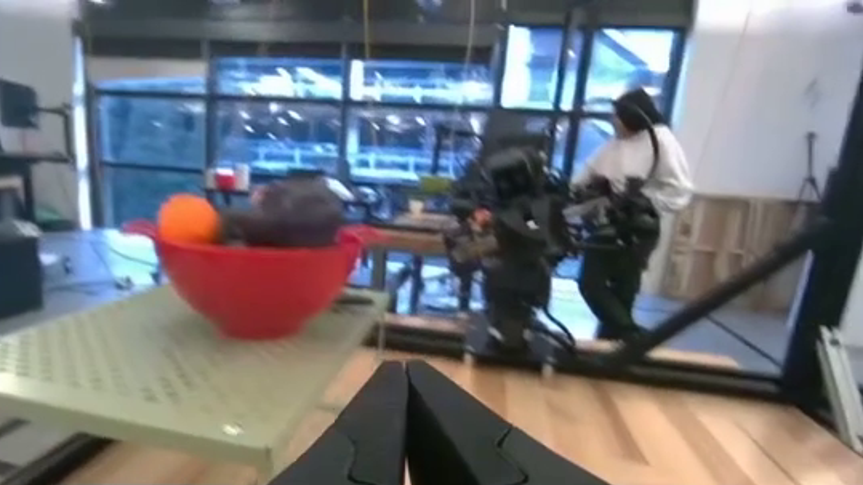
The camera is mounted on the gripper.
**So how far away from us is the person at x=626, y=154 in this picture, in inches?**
Estimated at 98.6 inches.

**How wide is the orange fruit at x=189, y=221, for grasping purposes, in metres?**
Probably around 0.042 metres.

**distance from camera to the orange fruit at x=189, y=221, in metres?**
It's about 0.353 metres away.

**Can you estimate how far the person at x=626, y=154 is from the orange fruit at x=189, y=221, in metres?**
I'd say 2.639 metres.

